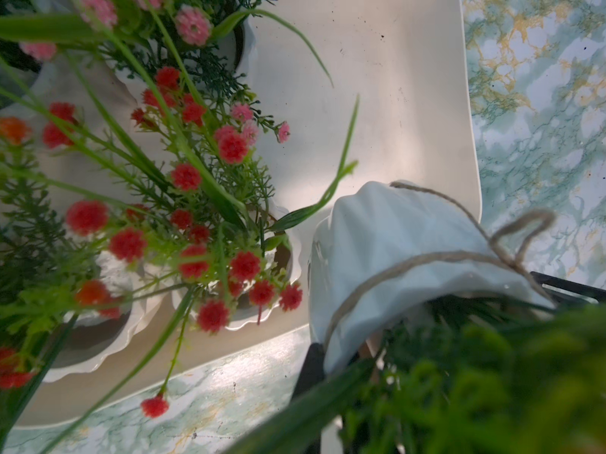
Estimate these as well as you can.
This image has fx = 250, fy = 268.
Which sits closer to the camera, pixel x=569, y=247 or pixel x=460, y=189, in this frame? Pixel x=460, y=189.
If I'm looking through this camera, how far away is pixel x=541, y=245? I need it in centimetres. About 34.7 cm.
Give me the range from the camera to pixel x=175, y=128. I need it in centimetres. About 9.3 cm.
What's the distance from my viewpoint to pixel x=359, y=342? I need it in centimetres. About 8.2 cm.
Estimate how far from the lens pixel x=284, y=71 is. I need it in centimetres. About 23.3 cm.
Can you tell how far pixel x=595, y=41 is from the camera? I need it in centimetres. About 32.2 cm.
